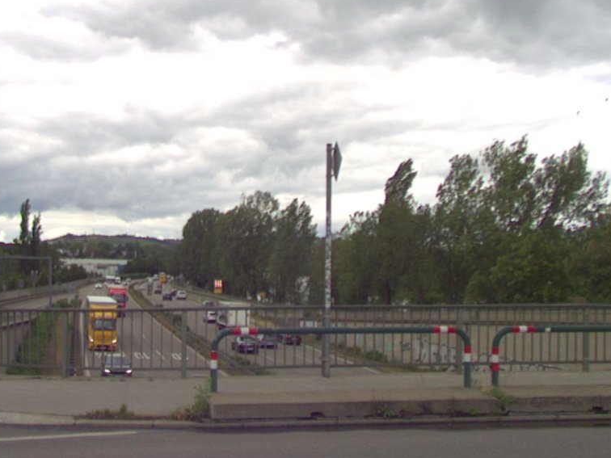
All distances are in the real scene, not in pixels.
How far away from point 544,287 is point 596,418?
65.4 metres

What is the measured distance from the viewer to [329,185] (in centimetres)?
1174

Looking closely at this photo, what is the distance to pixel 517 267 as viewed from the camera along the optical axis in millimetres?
70131

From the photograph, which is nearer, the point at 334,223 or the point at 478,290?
the point at 334,223

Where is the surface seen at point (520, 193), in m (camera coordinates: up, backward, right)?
(3.05, -77.93, 18.64)

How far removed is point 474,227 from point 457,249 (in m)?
3.03

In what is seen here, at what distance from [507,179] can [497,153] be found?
19.0 ft

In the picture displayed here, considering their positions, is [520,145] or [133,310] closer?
[133,310]

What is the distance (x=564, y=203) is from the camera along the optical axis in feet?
282

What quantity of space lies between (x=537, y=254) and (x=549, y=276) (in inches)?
81.4

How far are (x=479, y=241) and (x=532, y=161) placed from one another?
27.8ft

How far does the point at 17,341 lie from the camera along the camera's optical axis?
38.6 ft

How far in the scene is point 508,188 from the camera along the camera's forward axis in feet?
262

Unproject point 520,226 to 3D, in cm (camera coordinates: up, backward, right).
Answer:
(13, -8157, 1962)

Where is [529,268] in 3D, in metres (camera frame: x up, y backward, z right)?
(-3.13, -69.62, 17.47)

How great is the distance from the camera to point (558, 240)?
268 ft

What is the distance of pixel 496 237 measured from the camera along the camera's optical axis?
7795 centimetres

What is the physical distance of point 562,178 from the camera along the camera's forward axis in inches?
3223

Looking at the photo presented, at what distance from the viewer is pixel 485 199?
261 ft

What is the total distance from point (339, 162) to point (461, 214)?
72.0 metres
